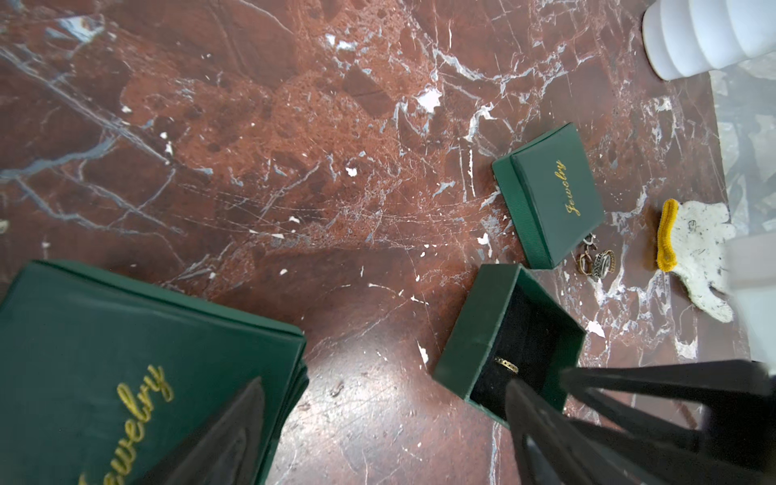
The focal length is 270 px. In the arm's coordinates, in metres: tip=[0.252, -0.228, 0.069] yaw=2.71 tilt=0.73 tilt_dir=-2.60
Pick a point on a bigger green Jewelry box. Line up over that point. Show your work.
Bigger green Jewelry box: pixel (106, 356)
Where the gripper would land: (337, 353)
Error right in the image ≈ -0.082 m
Error up in the image ≈ 0.016 m
Image right, in the arm's axes = (cos(yaw), sin(yaw)) = (cos(2.71), sin(2.71)) = (-0.908, 0.418)
Image up, in the arm's axes = (-sin(yaw), cos(yaw)) = (-0.418, -0.908)
Move = error right · image right + error up · image up = -0.082 · (-0.908, 0.418) + 0.016 · (-0.418, -0.908) = (0.068, -0.049) m
Goal = tip + move = (0.252, -0.228) + (0.068, -0.049) = (0.320, -0.277) m
Distance to move = √(0.068² + (-0.049)²) = 0.084 m
Lined up already (within 0.02 m)? 0.084 ≥ 0.02, so no
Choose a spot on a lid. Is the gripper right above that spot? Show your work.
Lid: pixel (554, 192)
Where the gripper would land: (337, 353)
Error right in the image ≈ 0.158 m
Error up in the image ≈ 0.096 m
Image right, in the arm's axes = (cos(yaw), sin(yaw)) = (cos(2.71), sin(2.71)) = (-0.908, 0.418)
Image up, in the arm's axes = (-sin(yaw), cos(yaw)) = (-0.418, -0.908)
Move = error right · image right + error up · image up = 0.158 · (-0.908, 0.418) + 0.096 · (-0.418, -0.908) = (-0.184, -0.021) m
Goal = tip + move = (0.252, -0.228) + (-0.184, -0.021) = (0.068, -0.249) m
Distance to move = √((-0.184)² + (-0.021)²) = 0.185 m
Lined up (within 0.02 m)? 0.185 ≥ 0.02, so no
